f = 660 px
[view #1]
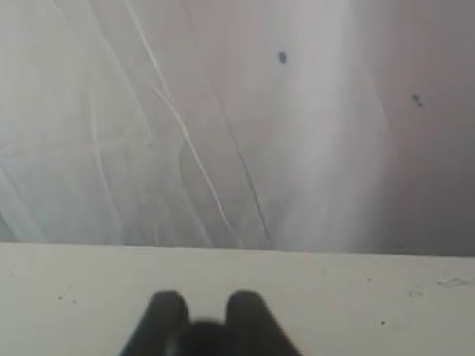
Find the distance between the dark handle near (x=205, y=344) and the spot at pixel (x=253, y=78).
48.9 centimeters
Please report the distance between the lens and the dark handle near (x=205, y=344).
10.1 centimeters
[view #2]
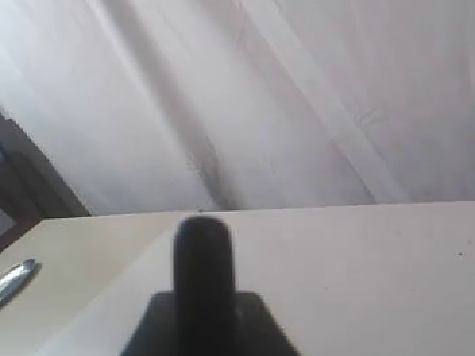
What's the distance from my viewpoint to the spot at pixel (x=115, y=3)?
107.6 centimeters
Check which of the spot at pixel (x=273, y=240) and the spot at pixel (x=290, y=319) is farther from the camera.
the spot at pixel (x=273, y=240)
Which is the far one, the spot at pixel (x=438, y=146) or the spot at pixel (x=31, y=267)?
the spot at pixel (x=31, y=267)
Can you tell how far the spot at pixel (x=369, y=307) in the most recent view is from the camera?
64.2 centimeters
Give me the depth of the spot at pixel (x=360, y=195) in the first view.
59.7 centimeters
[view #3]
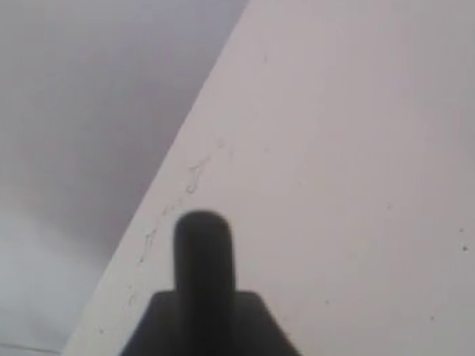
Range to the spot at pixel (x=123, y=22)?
37.1 centimeters
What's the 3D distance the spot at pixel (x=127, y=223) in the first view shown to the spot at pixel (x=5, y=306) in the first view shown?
16.4 centimeters
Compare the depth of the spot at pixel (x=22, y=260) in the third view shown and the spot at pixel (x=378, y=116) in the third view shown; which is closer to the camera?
the spot at pixel (x=378, y=116) in the third view shown
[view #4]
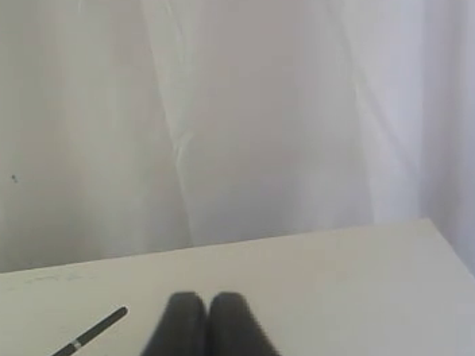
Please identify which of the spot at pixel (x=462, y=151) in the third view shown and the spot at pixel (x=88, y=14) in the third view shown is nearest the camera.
the spot at pixel (x=462, y=151) in the third view shown
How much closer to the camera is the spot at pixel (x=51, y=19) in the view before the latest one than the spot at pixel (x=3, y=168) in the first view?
44.6 centimeters
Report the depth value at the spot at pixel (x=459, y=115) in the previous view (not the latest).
18.4 centimeters
